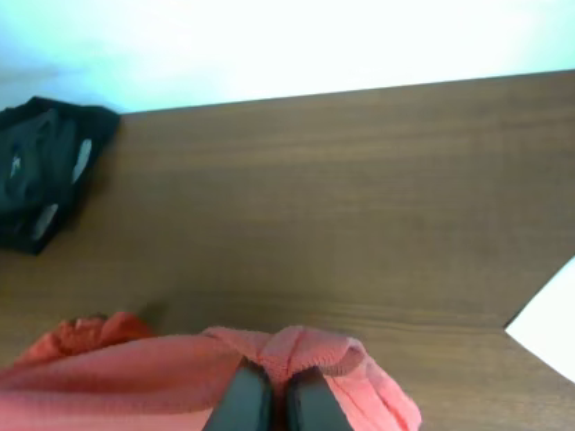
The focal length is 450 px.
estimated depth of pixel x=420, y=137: 71.1 cm.
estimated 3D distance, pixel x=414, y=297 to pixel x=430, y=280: 3.1 cm.
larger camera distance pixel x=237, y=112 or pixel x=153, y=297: Pixel x=237, y=112.
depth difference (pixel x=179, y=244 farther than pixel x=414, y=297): 12.6 cm.
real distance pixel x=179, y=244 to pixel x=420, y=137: 41.9 cm.
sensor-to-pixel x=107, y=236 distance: 76.4 cm.
